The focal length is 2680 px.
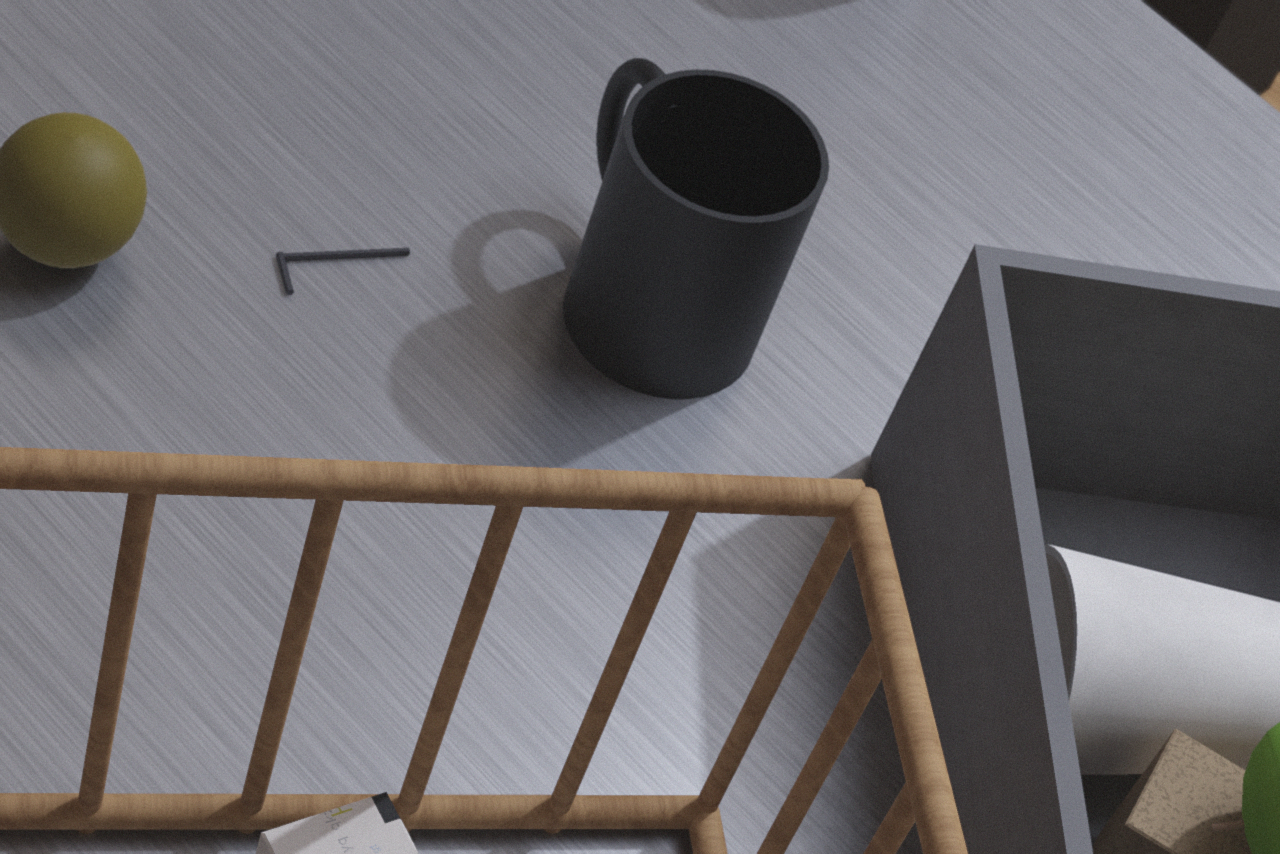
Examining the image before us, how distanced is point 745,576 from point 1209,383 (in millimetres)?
187

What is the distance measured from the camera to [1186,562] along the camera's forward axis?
1.034 m

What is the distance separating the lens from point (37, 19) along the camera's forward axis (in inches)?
42.21

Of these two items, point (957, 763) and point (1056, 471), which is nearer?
point (957, 763)

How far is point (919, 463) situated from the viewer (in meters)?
0.973

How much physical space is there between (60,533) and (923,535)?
303 millimetres

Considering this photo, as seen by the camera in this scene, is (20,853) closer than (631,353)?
Yes

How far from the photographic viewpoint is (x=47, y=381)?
95.8 cm

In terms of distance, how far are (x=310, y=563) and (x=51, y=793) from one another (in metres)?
0.150

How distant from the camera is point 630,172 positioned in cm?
96.3

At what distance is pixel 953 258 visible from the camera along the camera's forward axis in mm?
1115

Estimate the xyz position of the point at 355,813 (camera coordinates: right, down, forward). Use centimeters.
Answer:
(-8.9, 12.0, 83.3)

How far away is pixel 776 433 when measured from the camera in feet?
3.374

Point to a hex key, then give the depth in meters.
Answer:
(330, 255), 1.027 meters

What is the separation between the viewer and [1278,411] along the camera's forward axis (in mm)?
1008

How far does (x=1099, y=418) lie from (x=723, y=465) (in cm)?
14.3

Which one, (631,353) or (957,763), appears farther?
(631,353)

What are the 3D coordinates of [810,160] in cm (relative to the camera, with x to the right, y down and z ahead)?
(6.3, -9.9, 99.5)
